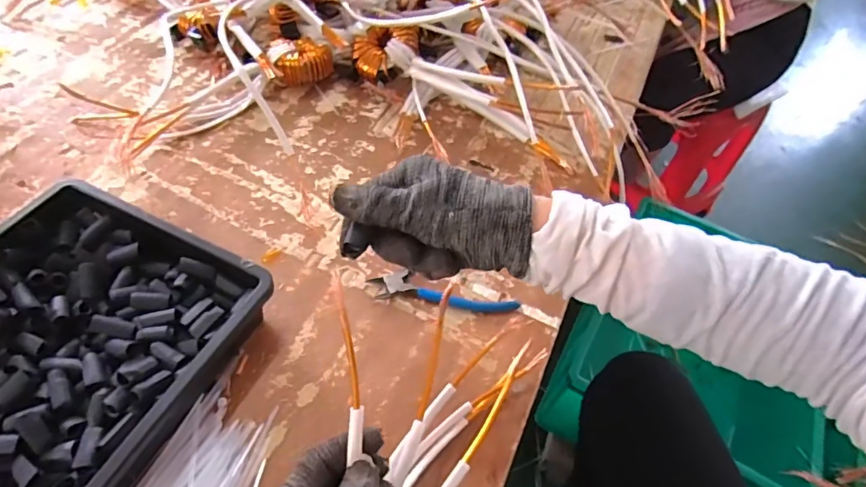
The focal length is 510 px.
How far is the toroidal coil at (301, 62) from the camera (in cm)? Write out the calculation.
Edge pixels: (272, 63), (333, 63)
True size ≈ 8.4 cm
Size in the image = 333 − 272 = 61 px
Depth = focal length × true size / size in the image = 510 × 8.4 / 61 = 70.2 cm
